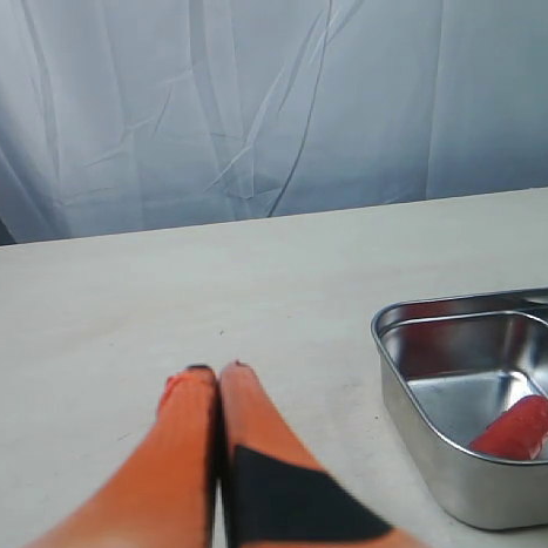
how far till the fingertips are even with the glossy red sausage at (516, 428)
Roughly is fine. Reply in plain English.
Still 7 in.
how far do I still have to push forward to be even with the shiny steel lunch box at (408, 393)
Roughly is fine. Reply in plain English.
7 in in the pointing direction.
How much lateral travel brings the tool tip in line with the shiny steel lunch box at (408, 393)? Roughly is fine. Reply in plain English.
About 4 in right, I think.
Tell me how to nudge the arm so it's aiming right at the glossy red sausage at (516, 428). Roughly is fine. Reply in plain English.
7 in right and 6 in down should do it.
